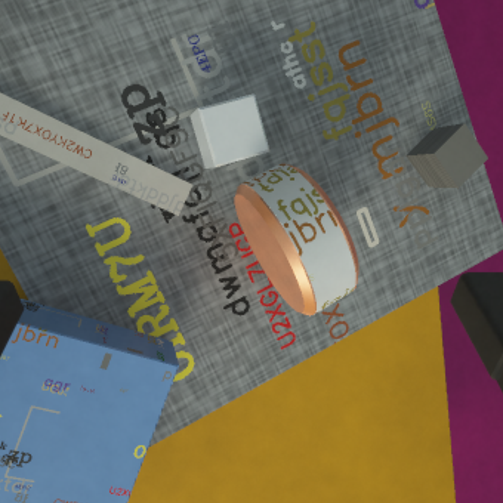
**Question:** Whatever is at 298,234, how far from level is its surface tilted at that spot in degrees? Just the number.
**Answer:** 18

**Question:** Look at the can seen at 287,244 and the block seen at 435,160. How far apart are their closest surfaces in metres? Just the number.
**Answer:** 0.098

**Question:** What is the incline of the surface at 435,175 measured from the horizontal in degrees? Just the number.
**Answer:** 90

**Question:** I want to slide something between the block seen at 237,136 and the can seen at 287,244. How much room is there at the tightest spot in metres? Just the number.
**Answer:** 0.009

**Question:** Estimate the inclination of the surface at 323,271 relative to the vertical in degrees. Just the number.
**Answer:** 77

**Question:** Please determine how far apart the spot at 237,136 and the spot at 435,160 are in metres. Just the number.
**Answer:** 0.139

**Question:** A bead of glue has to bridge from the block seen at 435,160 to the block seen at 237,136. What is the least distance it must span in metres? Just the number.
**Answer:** 0.114

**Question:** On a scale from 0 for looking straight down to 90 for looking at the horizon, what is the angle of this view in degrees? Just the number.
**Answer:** 18

